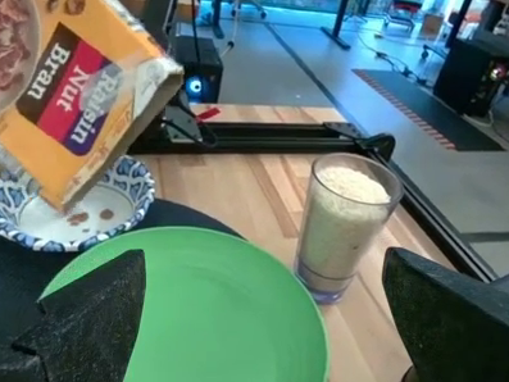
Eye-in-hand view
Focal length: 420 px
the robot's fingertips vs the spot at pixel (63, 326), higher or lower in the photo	higher
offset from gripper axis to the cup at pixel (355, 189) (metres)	right 0.098, down 0.072
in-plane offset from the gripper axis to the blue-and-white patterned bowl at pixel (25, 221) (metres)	left 0.255, down 0.131
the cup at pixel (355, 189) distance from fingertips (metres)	0.301
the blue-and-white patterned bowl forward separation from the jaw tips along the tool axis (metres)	0.336
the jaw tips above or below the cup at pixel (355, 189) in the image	below
